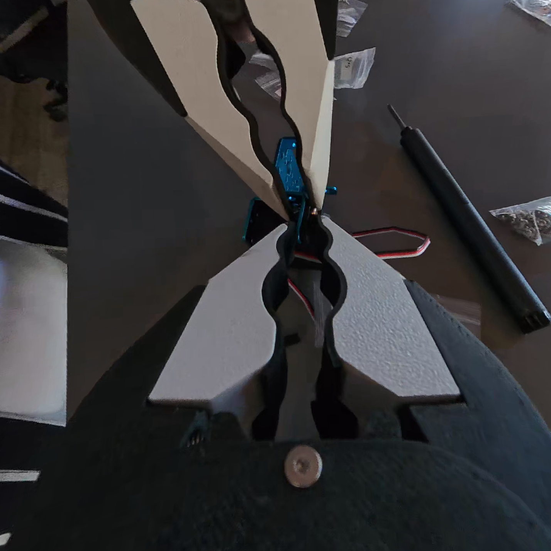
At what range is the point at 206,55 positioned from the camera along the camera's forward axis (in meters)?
0.115

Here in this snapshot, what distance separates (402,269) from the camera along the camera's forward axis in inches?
7.46

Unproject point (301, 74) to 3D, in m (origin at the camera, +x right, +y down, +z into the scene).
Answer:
(0.011, -0.081, 0.117)

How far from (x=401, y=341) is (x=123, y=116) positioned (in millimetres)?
300

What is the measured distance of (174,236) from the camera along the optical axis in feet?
0.725

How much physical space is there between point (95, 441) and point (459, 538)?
0.062 m

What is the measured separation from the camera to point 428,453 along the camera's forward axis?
5.2 centimetres

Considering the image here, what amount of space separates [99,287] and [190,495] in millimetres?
191

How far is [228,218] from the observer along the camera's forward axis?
221 millimetres

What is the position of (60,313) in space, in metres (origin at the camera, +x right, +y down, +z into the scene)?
(-0.151, 0.024, 0.245)

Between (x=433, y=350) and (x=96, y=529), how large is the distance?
69 mm

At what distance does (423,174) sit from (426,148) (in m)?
0.019

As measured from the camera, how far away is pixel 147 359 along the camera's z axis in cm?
7.8

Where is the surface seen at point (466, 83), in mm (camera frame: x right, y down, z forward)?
(168, -169, 241)

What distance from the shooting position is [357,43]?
0.277 metres

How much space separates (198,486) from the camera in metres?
0.053

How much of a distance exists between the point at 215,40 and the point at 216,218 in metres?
0.120

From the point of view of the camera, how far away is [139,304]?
206 mm
